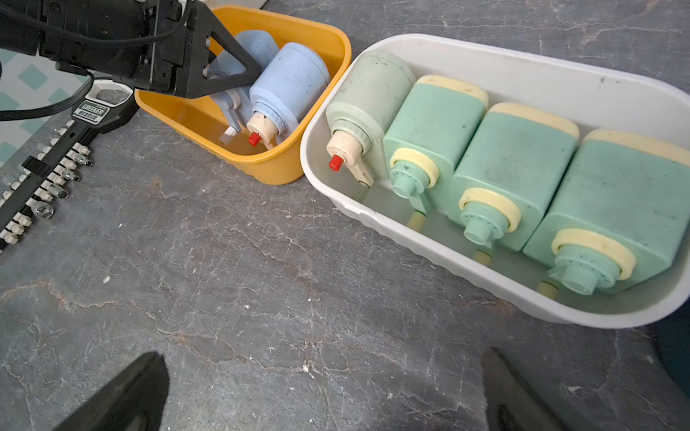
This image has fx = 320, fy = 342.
How far away does the spot at <199, 70> sit from the point where this was shot, in m? roughly 0.246 m
I'm trying to tell which is farther from the camera, the spot at <179, 244> or the spot at <238, 162>. the spot at <179, 244>
Tell me the distance between the spot at <289, 52> and the white oval tub at <539, 78>. Give it in m. roughly 0.204 m
